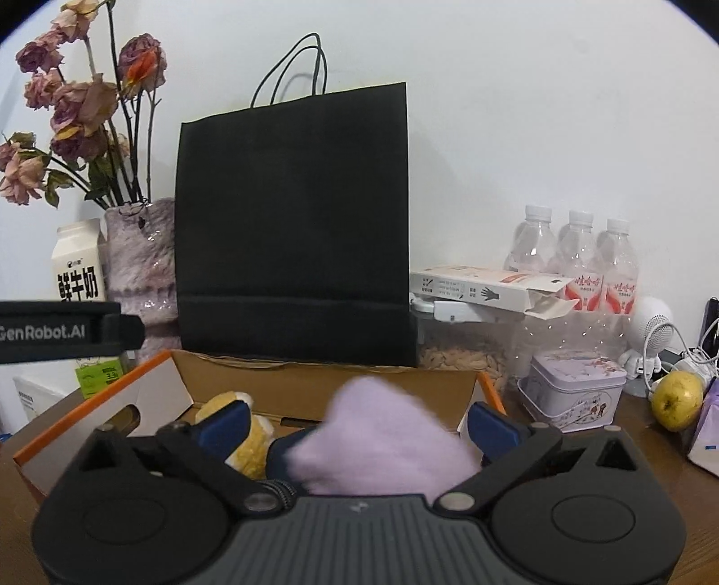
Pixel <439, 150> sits 35.6 cm from the camera.
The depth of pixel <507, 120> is 32.9 cm.
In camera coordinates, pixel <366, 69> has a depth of 33.2 cm.
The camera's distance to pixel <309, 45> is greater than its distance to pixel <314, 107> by 6.7 cm.
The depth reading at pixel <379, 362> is 31.4 cm.
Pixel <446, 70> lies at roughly 31.9 cm from the camera.
